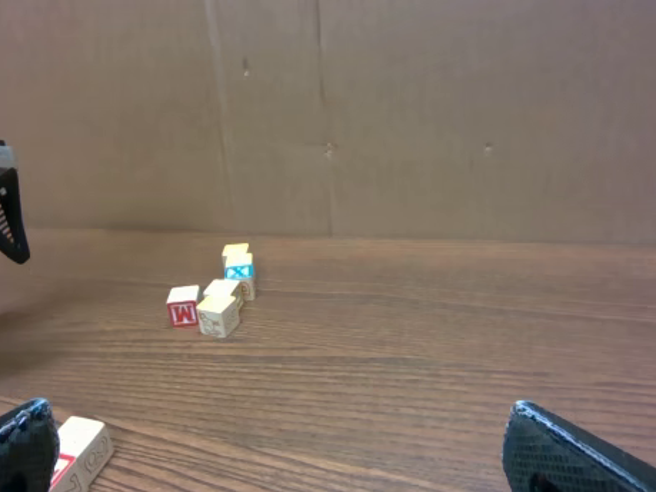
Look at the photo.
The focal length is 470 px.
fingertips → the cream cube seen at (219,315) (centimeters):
35.2
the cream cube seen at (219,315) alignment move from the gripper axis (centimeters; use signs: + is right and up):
[-5.7, -16.4]
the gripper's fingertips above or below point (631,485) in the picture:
above
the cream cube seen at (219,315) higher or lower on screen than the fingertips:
higher
